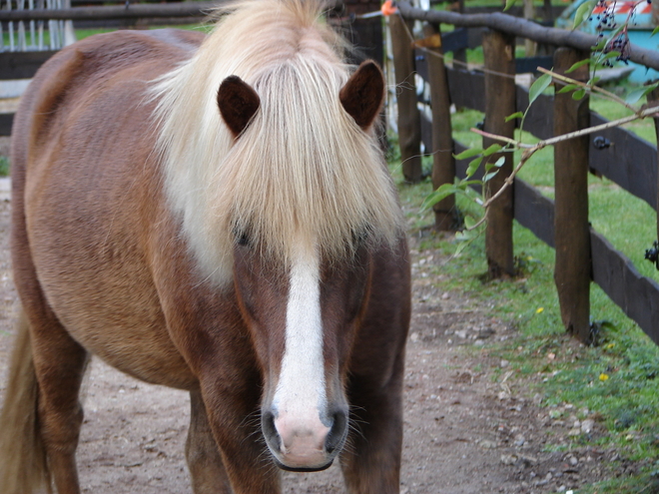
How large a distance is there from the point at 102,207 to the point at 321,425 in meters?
2.30

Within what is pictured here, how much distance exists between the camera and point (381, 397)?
166 inches

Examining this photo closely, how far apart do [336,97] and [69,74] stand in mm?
3246

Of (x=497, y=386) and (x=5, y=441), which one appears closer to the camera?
(x=5, y=441)

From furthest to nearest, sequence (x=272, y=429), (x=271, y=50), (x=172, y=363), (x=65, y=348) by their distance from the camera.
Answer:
(x=65, y=348), (x=172, y=363), (x=271, y=50), (x=272, y=429)

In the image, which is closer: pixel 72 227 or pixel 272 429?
pixel 272 429

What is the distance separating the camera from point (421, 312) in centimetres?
936

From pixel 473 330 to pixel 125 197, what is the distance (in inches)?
165

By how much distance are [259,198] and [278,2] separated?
1.27 m

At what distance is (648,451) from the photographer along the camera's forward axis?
5.61 metres

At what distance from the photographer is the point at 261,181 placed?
3303mm

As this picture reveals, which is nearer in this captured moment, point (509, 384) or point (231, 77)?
point (231, 77)

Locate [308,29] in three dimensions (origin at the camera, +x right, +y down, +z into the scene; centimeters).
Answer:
(-6, -62, 422)

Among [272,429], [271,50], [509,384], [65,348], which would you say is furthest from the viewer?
[509,384]

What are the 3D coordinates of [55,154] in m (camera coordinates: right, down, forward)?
(-1.09, -0.37, 5.84)

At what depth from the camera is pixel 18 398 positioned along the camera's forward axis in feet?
19.9

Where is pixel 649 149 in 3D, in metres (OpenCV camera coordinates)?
(1.39, -0.42, 6.37)

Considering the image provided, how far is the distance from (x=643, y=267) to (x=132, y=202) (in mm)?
5132

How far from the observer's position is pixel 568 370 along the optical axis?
23.8ft

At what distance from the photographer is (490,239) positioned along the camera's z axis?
9.95 meters

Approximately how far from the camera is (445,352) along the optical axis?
8234 millimetres

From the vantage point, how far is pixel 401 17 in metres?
14.2

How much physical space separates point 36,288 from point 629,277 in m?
2.69
